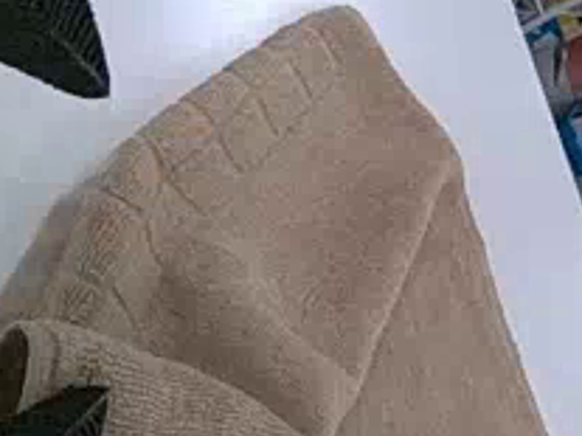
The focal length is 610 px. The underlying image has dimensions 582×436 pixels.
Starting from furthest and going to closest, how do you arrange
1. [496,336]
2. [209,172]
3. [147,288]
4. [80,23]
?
[496,336], [209,172], [147,288], [80,23]

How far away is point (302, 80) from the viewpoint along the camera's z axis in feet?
1.043

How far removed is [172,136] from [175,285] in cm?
6.5

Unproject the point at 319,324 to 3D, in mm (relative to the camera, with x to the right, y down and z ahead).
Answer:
(13, 47, 265)

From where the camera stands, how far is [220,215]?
27.1 cm

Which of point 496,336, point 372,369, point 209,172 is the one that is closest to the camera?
point 209,172

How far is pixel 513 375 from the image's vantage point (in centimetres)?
36.4

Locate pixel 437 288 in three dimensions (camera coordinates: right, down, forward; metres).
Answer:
(0.085, 0.041, 0.344)

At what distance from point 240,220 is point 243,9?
0.386 feet

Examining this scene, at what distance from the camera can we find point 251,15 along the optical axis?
32.2 cm

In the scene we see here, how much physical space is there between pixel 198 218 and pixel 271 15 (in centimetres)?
12.9

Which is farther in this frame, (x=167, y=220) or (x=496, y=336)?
(x=496, y=336)

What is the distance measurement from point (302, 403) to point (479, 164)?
0.751 ft

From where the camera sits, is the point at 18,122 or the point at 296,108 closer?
the point at 18,122

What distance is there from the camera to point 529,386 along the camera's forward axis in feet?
1.216

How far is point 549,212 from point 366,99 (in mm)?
180

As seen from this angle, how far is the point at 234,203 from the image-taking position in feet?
0.910

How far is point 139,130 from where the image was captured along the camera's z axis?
266 millimetres

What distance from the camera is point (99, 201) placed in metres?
0.241

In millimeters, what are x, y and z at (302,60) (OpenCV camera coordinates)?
(7, -82, 320)

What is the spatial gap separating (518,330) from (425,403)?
97mm

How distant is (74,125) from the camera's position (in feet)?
0.848

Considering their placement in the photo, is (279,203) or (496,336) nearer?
(279,203)
